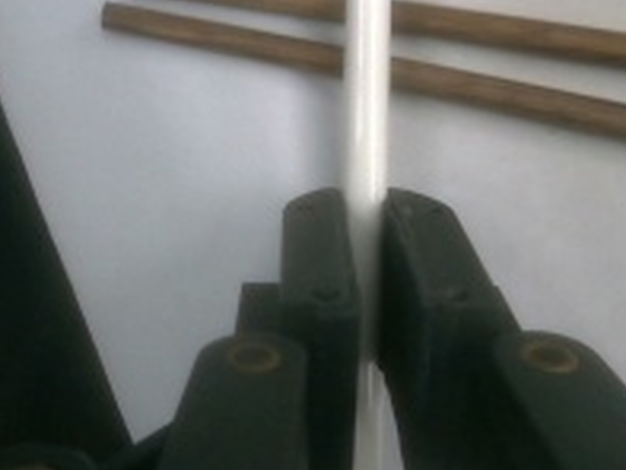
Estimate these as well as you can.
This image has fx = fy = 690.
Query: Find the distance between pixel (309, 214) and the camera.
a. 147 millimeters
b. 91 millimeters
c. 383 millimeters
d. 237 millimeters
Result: b.
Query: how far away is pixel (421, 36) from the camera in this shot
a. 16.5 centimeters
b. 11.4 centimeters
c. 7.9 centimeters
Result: b.
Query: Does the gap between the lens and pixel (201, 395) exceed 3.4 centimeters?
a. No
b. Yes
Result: b.
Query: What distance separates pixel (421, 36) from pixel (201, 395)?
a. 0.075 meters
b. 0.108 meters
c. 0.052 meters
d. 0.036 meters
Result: a.
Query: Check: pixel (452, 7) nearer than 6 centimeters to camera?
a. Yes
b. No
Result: b.
